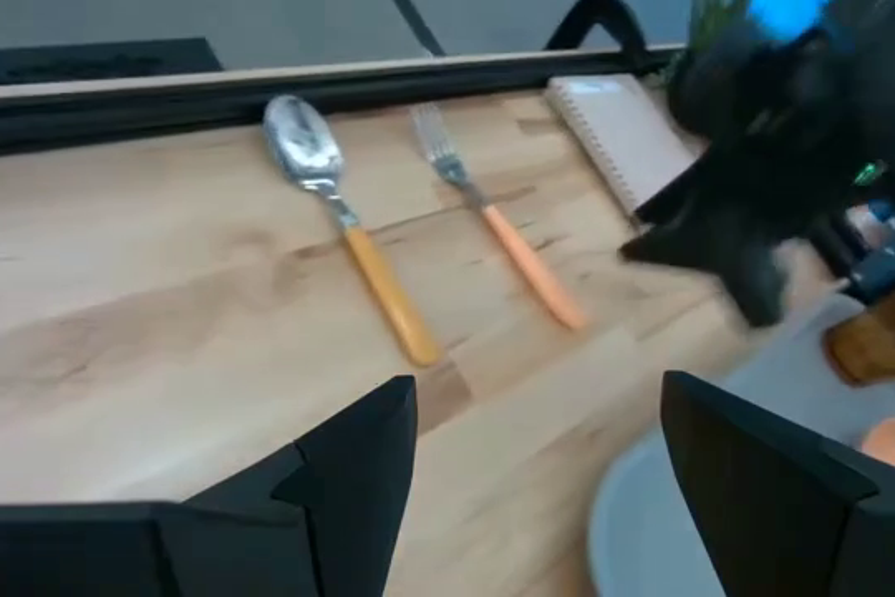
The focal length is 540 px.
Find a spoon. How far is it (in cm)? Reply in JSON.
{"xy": [302, 141], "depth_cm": 34.1}
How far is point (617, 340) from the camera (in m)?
0.409
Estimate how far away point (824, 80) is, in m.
0.225
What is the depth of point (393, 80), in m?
0.407
